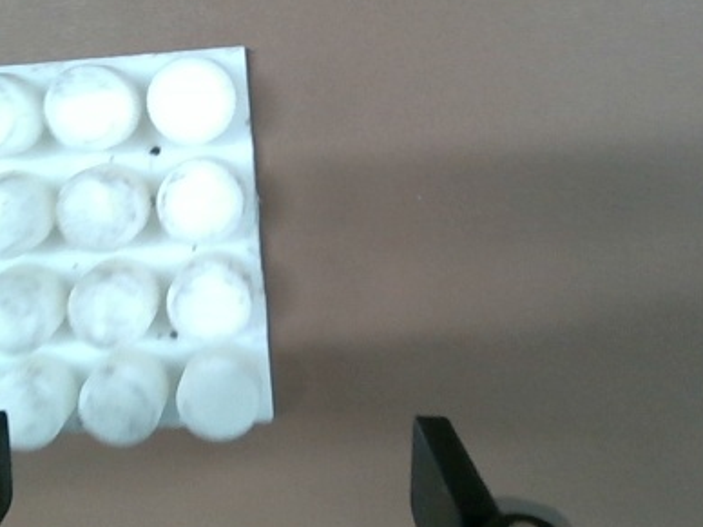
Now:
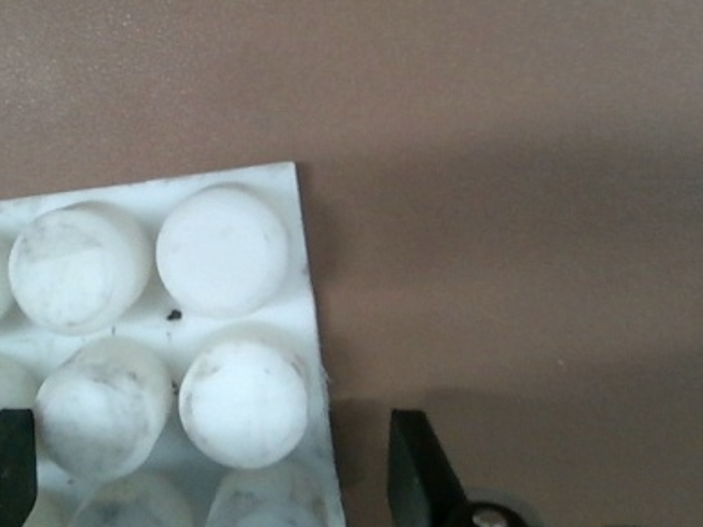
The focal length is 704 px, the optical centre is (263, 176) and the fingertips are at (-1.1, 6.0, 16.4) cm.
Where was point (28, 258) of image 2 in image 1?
[59, 94]
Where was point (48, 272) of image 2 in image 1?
[72, 105]
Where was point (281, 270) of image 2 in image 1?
[231, 115]
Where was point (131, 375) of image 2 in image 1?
[125, 181]
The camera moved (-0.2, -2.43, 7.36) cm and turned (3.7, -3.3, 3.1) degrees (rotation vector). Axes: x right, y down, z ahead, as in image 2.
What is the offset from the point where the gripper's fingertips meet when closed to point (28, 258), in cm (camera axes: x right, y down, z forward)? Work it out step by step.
Match in image 1: (59, 94)
Lens distortion: small
Corrected for the turn = (59, 94) rotated by (-3.7, 3.3, -3.1) degrees = (100, 150)
Parallax in y = 150 − 258 = -108 px
Pixels from centre = 150 − 176 = -26 px
Depth = (focal length × move down − pixels from centre × move ahead) / parallax = (704 × (-2.43) − (-26) × 7.36) / (-108) = (-1710.72 − (-191.36)) / (-108) = -1519.36 / (-108) = 14.1 cm
Right of the camera = (x − centre x) × depth / focal length = (28 − 263) × 14.1 / 704 = -4.7 cm
Down from the camera = (y − centre y) × depth / focal length = (258 − 176) × 14.1 / 704 = 1.6 cm
From the fingertips = (right, down, depth) − fingertips = (-4.7, 1.6, 14.1) − (-1.1, 6.0, 16.4) = (-3.6, -4.4, -2.3) cm
Between the fingers? no
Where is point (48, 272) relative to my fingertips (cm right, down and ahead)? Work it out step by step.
Match in image 1: (72, 105)
Lens distortion: small
Corrected for the turn = (72, 105) rotated by (-3.7, 3.3, -3.1) degrees = (113, 160)
Parallax in y = 160 − 272 = -112 px
Pixels from centre = 160 − 176 = -16 px
Depth = (focal length × move down − pixels from centre × move ahead) / parallax = (704 × (-2.43) − (-16) × 7.36) / (-112) = (-1710.72 − (-117.76)) / (-112) = -1592.96 / (-112) = 14.2 cm
Right of the camera = (x − centre x) × depth / focal length = (48 − 263) × 14.2 / 704 = -4.3 cm
Down from the camera = (y − centre y) × depth / focal length = (272 − 176) × 14.2 / 704 = 1.9 cm
From the fingertips = (right, down, depth) − fingertips = (-4.3, 1.9, 14.2) − (-1.1, 6.0, 16.4) = (-3.2, -4.1, -2.2) cm
Between the fingers? no
